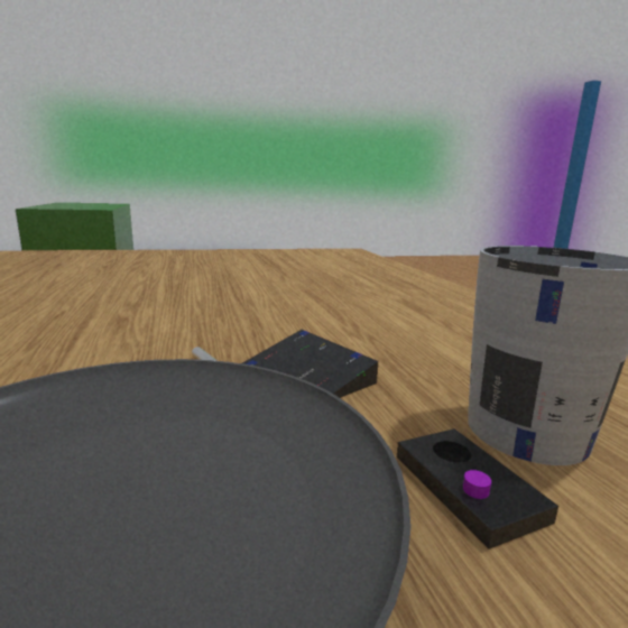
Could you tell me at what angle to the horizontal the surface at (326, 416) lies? 33 deg
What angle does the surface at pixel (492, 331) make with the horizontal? 86 deg
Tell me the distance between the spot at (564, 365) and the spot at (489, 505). 3 inches
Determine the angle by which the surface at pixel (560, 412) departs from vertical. 4 deg
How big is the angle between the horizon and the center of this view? 16 deg
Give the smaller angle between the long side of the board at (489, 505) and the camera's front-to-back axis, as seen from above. 24 deg
